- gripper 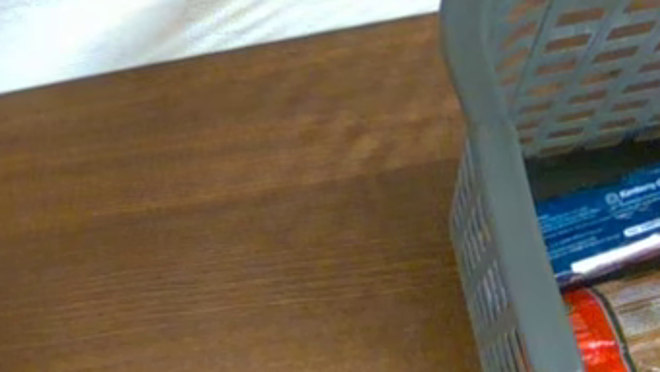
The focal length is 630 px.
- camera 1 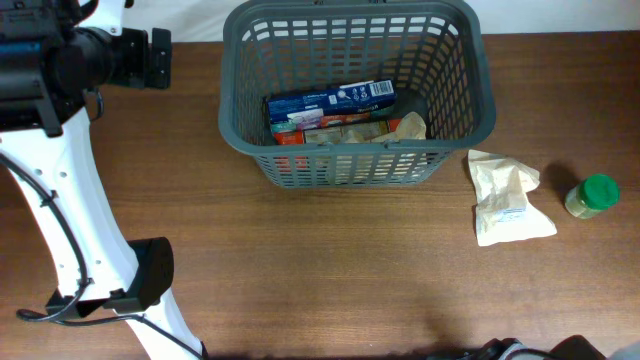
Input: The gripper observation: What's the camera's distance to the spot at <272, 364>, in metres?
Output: Looks like 0.497 m.
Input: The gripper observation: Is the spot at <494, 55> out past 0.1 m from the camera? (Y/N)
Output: Y
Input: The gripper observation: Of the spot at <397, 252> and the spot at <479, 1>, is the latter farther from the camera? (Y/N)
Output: N
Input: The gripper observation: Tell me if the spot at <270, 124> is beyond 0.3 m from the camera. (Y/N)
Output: Y
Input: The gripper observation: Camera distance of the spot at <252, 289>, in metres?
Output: It's roughly 0.520 m from the lens.
